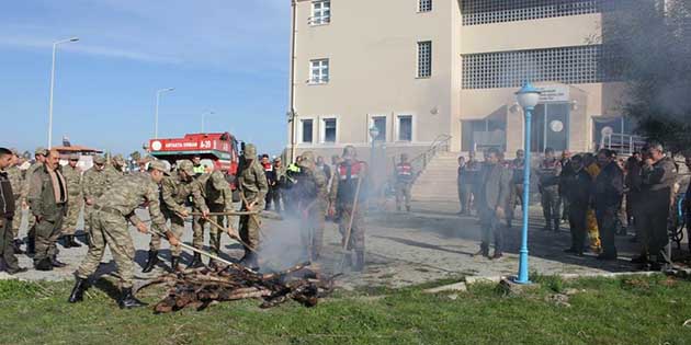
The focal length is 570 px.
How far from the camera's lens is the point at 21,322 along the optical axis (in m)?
5.27

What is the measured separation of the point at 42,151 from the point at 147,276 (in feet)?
11.9

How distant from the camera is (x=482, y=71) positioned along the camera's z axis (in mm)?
27188

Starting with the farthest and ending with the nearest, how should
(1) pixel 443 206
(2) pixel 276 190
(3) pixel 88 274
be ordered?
(1) pixel 443 206 → (2) pixel 276 190 → (3) pixel 88 274

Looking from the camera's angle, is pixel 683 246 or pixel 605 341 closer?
pixel 605 341

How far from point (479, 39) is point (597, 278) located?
2160 cm

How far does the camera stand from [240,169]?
8.55 meters

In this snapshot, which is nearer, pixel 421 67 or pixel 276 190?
pixel 276 190

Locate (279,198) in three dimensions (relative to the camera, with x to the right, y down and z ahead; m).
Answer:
(-1.76, 0.70, 15.16)

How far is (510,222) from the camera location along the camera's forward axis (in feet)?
41.7

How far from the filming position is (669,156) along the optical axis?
27.9 ft

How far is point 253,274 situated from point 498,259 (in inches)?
157

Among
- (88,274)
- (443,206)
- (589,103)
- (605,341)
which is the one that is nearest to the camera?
(605,341)

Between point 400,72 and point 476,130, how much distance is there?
15.4 ft

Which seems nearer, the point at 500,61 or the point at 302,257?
the point at 302,257

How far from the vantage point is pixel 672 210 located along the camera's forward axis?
8.62m

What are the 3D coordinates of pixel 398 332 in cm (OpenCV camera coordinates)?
(47, 140, 502)

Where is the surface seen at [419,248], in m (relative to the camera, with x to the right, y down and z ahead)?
(1.31, 1.34, 10.12)

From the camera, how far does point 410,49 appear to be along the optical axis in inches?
1083

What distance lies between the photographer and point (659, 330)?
204 inches

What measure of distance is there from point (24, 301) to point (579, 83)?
76.1ft

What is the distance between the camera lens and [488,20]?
2722 cm

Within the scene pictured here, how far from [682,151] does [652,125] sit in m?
0.61
